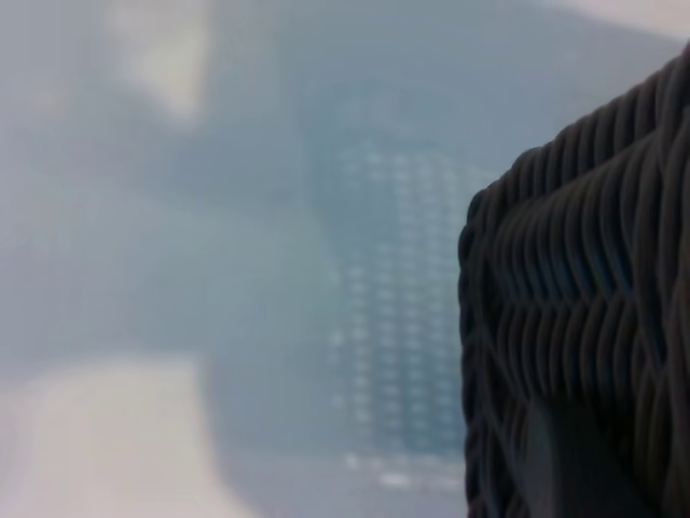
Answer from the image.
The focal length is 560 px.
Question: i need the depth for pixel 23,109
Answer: About 9 inches from the camera.

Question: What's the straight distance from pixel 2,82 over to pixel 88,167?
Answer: Roughly 2 inches.

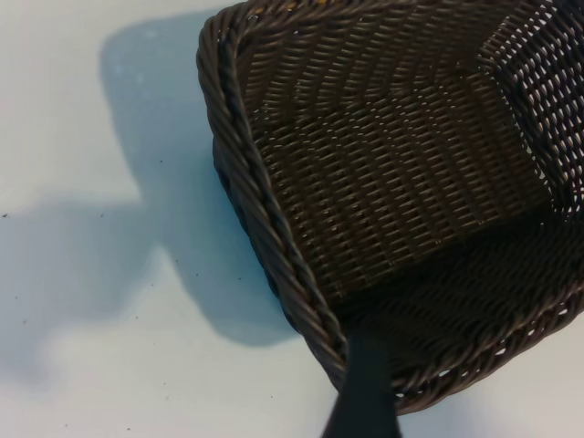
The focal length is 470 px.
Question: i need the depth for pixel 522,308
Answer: About 11 inches from the camera.

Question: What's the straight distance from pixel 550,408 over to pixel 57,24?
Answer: Roughly 18 inches.

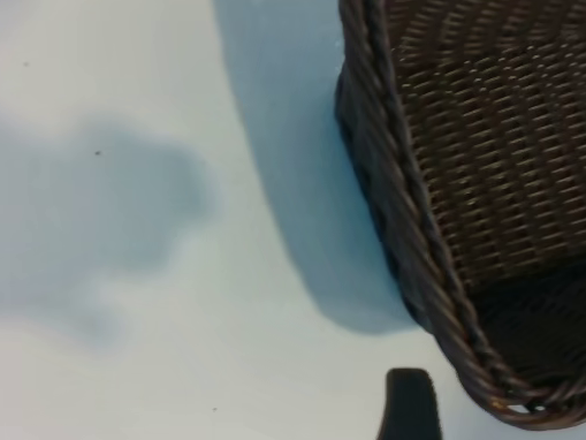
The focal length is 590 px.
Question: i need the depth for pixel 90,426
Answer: About 12 inches from the camera.

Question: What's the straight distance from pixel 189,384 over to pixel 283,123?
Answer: Roughly 6 inches.

